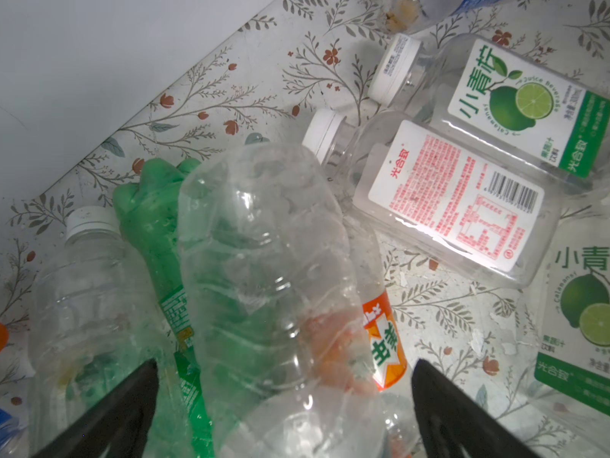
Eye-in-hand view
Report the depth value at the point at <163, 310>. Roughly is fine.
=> 14 centimetres
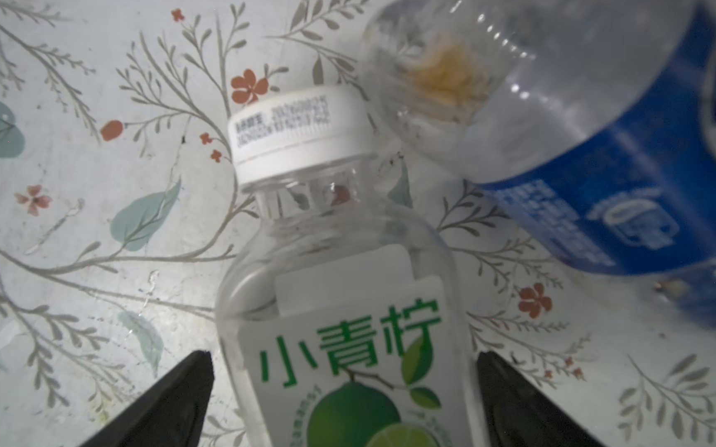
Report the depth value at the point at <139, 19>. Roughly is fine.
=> 9 centimetres
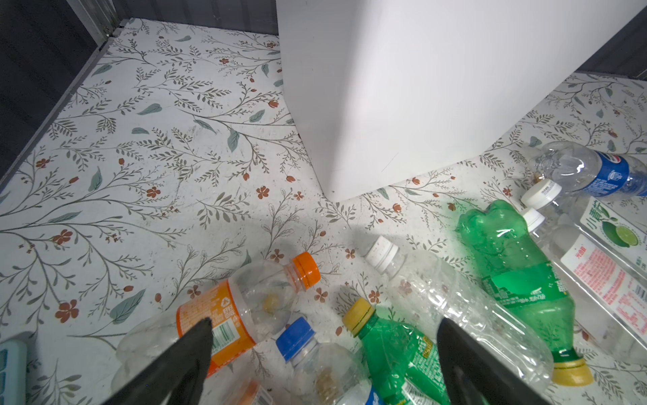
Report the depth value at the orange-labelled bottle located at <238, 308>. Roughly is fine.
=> 17 centimetres
